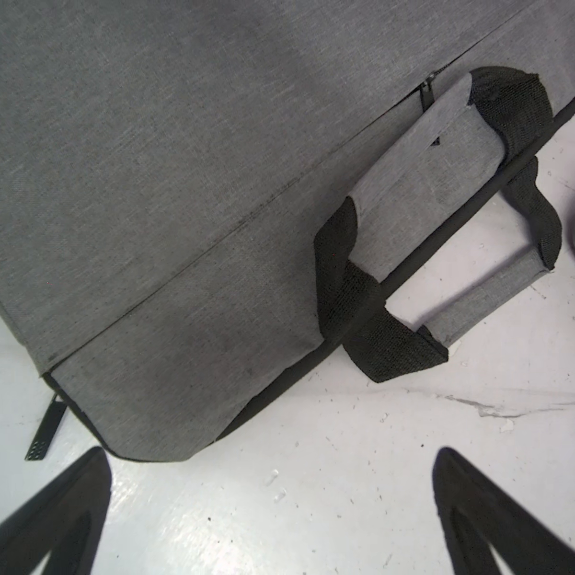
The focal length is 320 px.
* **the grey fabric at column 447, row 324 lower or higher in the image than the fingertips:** Higher
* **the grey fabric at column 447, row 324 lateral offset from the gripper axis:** Right 4.1 inches
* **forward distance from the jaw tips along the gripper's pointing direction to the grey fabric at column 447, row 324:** 4.1 inches
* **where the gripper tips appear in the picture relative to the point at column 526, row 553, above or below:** Above
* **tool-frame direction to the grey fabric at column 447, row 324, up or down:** Down
